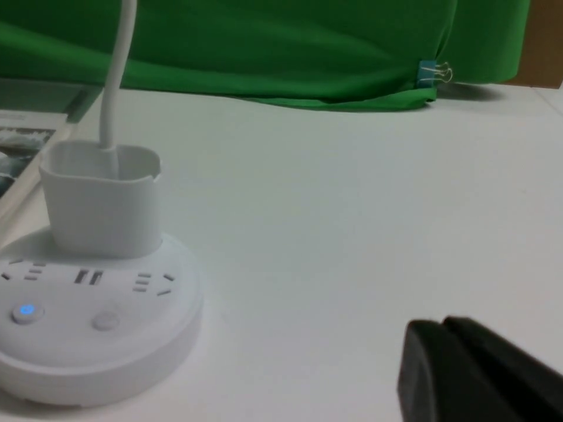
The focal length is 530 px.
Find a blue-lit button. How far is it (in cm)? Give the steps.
Pixel: (27, 312)
Opposite edges: (12, 313), (43, 313)
Apparent span = 43 - 12 = 31 px
True span ≈ 1.6 cm
Distance from the camera = focal length * true span / apparent span = 530 * 1.6 / 31 = 27.4 cm
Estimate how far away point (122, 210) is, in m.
0.310
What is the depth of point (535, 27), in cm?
67.7
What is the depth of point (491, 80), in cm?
64.4
